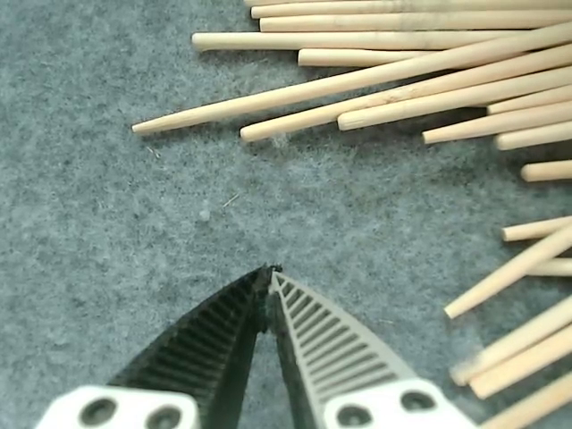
Tell me how far into the scene the spot at (487, 271) sits, measured from the camera. Round it. Say it as you would aloud.
thirteen centimetres

How far are the spot at (253, 32) and the spot at (8, 46) from each other? Round it. Say it as you would aloud.
eleven centimetres

How far away from the viewer does the spot at (268, 408) sit? Round it. Say it as you would aloud.
thirteen centimetres

What's the range from the camera to the spot at (253, 32)? Round it. Say it as you would aloud.
fourteen centimetres

